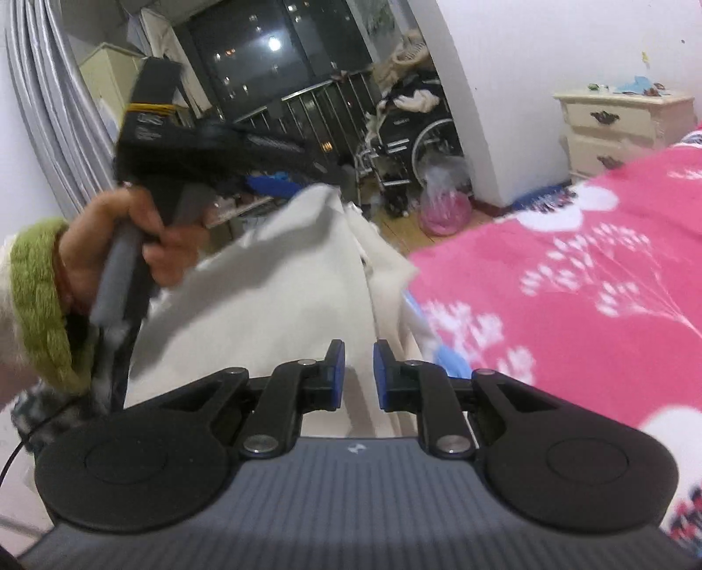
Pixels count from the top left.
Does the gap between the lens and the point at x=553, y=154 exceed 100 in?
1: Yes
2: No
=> 2
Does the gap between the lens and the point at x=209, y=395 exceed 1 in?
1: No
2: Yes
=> 2
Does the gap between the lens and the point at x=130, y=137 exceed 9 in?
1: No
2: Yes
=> 1
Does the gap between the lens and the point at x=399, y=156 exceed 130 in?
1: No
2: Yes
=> 1
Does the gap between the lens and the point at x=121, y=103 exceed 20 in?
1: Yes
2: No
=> 1
